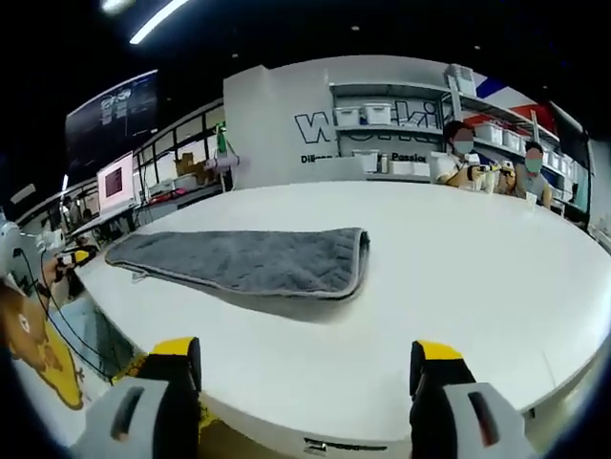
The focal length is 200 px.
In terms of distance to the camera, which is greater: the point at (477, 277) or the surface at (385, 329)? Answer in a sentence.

The point at (477, 277) is further.

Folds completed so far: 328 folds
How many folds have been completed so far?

328 folds

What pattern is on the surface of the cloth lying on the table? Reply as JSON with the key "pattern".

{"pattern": "quilted"}

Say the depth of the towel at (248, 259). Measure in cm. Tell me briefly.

Approximately 27.9 cm.

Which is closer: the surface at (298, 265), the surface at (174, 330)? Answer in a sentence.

The surface at (174, 330) is nearer.

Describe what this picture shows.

A folded grey cloth lies on a large white table in front of a gripper's two yellow-tipped jaws, with people, shelves of bins and screens in the background of a workroom.

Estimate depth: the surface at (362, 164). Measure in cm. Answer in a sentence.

It's 165.9 cm away.

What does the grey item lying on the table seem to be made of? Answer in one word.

Fabric

